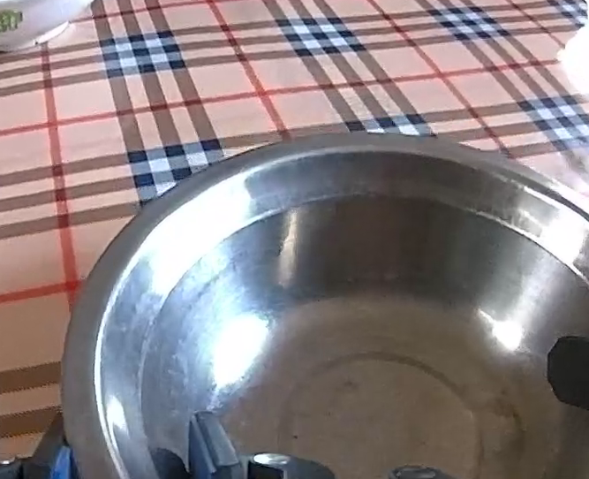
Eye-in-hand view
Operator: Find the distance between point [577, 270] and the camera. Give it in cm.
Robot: 19.1 cm
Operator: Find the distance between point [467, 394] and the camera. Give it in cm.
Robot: 19.4 cm
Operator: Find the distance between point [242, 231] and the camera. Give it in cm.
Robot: 19.4 cm
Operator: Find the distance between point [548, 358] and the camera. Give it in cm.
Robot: 18.0 cm
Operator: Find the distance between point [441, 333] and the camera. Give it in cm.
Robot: 20.5 cm
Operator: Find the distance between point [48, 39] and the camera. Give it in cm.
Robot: 33.3 cm
